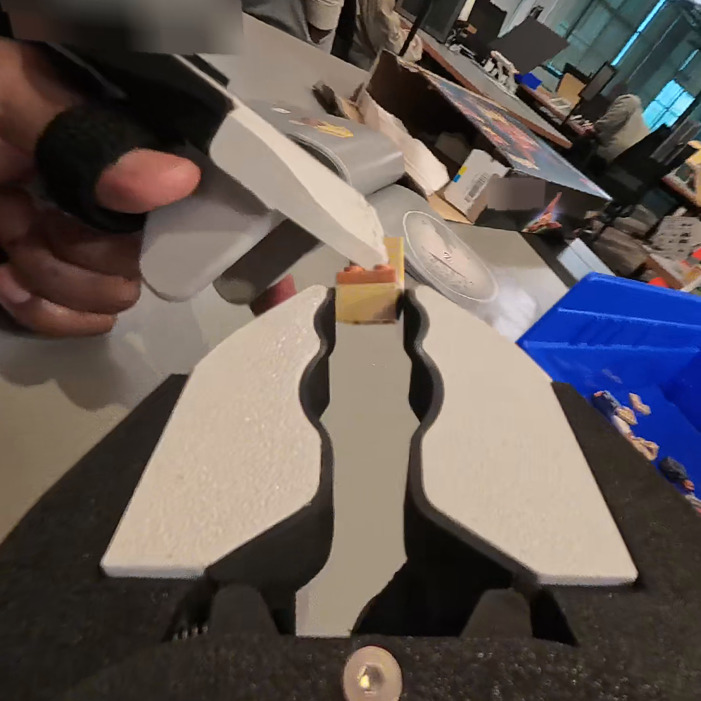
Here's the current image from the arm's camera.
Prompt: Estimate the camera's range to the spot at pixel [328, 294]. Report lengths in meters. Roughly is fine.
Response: 0.12 meters

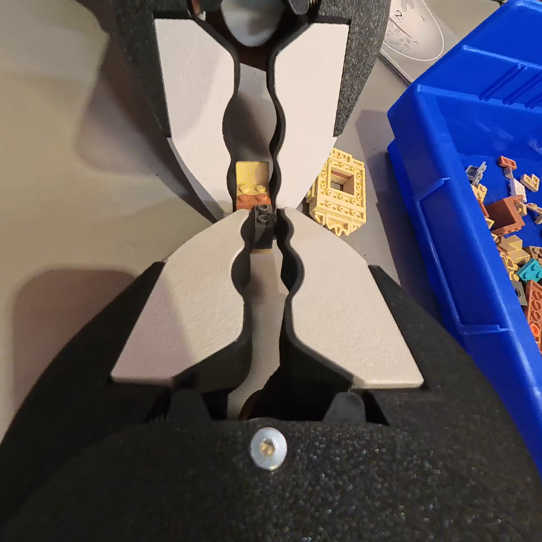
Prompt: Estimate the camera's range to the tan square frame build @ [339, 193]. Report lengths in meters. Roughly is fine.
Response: 0.18 meters

